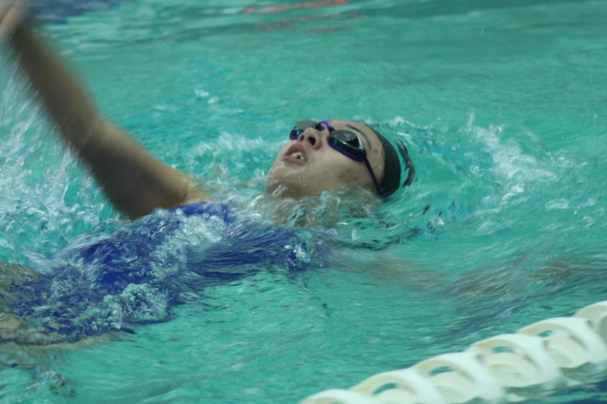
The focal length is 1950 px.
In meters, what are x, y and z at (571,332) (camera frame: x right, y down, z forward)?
(0.71, 0.34, 5.17)

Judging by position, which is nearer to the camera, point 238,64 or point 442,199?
point 442,199

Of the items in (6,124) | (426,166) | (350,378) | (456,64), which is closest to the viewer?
(350,378)

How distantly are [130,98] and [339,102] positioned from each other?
106cm

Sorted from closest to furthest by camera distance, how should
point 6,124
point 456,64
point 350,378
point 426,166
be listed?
point 350,378 → point 6,124 → point 426,166 → point 456,64

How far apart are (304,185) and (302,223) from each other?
207 millimetres

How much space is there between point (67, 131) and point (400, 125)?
8.78ft

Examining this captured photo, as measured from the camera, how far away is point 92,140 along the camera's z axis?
20.9 ft

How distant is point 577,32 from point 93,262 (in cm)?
521

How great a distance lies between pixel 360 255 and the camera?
6445mm

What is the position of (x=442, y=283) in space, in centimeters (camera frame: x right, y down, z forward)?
(43, 26, 611)

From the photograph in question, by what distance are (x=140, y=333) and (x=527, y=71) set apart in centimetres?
470

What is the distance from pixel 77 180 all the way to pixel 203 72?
329 cm

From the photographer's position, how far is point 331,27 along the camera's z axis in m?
11.2

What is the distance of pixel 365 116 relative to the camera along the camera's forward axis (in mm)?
8960

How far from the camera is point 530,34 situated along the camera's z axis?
35.0 feet

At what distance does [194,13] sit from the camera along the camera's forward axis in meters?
12.0

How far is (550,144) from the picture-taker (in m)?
8.30

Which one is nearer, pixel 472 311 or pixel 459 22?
pixel 472 311

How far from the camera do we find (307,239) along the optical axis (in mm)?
6347

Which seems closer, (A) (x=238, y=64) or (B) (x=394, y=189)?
(B) (x=394, y=189)

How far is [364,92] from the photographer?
9.43 meters

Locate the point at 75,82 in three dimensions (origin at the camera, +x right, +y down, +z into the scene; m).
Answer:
(-0.73, -0.39, 6.23)
